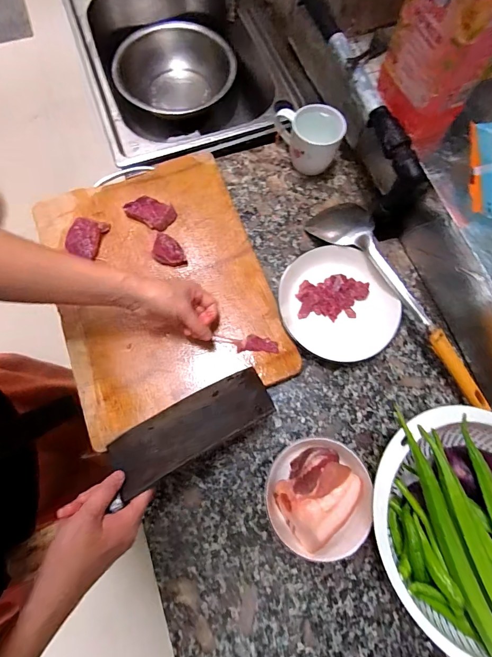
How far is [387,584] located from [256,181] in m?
0.59

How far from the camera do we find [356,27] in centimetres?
50.0

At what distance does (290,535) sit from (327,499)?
0.06 meters

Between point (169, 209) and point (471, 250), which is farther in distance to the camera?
point (169, 209)

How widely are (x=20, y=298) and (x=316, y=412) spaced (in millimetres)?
386

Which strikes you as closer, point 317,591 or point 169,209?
point 317,591

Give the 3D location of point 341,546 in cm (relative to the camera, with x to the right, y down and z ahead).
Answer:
(10.6, 24.0, 41.2)

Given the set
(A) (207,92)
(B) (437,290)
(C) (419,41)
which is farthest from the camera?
(A) (207,92)

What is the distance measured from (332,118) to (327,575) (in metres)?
0.63

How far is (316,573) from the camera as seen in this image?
45.6 cm

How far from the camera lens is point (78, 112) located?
149.0cm

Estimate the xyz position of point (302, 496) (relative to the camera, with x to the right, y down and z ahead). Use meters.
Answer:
(0.066, 0.192, 0.425)

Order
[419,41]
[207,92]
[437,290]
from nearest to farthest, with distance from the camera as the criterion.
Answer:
[419,41]
[437,290]
[207,92]

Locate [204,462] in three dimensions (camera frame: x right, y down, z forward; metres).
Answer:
(-0.054, 0.174, 0.484)

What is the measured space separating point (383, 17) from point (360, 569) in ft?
2.44

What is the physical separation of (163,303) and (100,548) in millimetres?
239

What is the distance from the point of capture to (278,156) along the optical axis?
600 millimetres

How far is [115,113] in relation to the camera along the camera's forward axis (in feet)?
2.13

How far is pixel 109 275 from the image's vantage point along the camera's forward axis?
396 millimetres

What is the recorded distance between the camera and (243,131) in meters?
0.62

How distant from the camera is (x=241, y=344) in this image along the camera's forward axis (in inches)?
19.65

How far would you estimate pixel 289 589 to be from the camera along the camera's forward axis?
17.74 inches

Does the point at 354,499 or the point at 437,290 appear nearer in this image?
the point at 354,499
